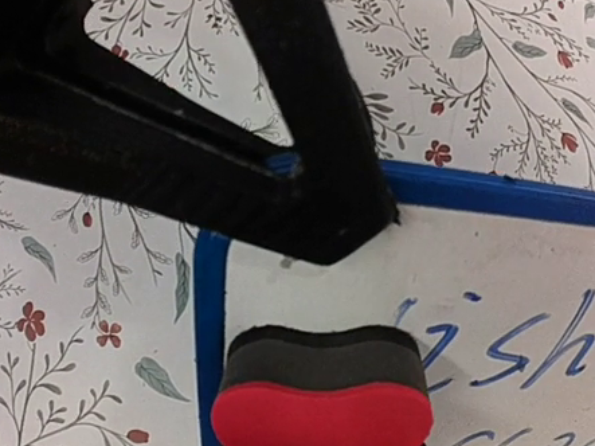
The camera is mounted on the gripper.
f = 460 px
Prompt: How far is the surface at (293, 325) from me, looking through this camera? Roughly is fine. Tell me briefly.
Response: About 0.08 m from the camera.

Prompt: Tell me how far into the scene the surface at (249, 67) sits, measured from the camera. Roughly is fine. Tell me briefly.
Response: Depth: 0.26 m.

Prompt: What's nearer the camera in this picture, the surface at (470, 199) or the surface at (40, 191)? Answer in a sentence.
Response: That would be the surface at (470, 199).

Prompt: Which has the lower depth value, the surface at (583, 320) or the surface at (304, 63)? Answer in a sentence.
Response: I'd say the surface at (304, 63).

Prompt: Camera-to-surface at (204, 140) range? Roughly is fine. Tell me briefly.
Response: Around 0.07 m.

